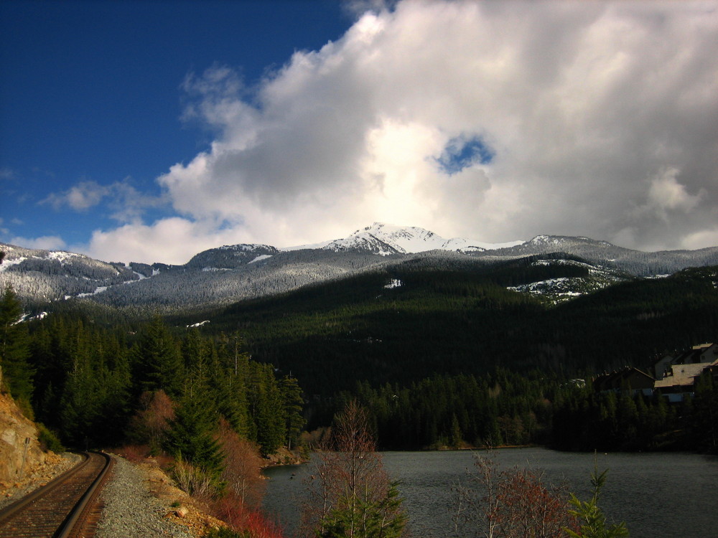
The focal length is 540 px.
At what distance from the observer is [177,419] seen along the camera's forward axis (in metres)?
38.5

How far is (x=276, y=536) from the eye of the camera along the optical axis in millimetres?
30406

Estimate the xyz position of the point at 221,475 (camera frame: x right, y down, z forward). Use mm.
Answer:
(-10629, 15957, 42125)

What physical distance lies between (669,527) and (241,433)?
47.2 meters

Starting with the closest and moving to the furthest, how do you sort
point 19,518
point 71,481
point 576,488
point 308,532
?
point 19,518
point 71,481
point 308,532
point 576,488

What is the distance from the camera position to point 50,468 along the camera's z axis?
33.5 meters

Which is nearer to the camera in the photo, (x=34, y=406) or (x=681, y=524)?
(x=681, y=524)

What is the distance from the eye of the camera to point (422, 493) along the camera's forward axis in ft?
178

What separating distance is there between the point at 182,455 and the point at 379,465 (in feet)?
47.2

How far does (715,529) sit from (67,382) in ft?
211

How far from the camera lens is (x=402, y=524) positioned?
2727 cm

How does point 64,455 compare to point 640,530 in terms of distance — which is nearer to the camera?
point 640,530

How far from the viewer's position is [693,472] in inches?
2189

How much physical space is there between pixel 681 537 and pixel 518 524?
1644 cm

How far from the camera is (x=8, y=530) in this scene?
17719mm

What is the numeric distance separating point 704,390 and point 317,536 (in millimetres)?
75099

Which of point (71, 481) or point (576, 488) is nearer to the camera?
point (71, 481)

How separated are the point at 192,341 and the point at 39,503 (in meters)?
57.1

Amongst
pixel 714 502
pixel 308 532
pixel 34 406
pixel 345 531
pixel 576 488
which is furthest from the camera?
pixel 34 406

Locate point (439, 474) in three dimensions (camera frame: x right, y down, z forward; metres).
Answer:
(10.21, 26.24, 69.50)

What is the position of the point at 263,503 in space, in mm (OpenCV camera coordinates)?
(-8893, 21980, 50938)

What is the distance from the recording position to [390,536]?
968 inches

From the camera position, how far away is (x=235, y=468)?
158ft
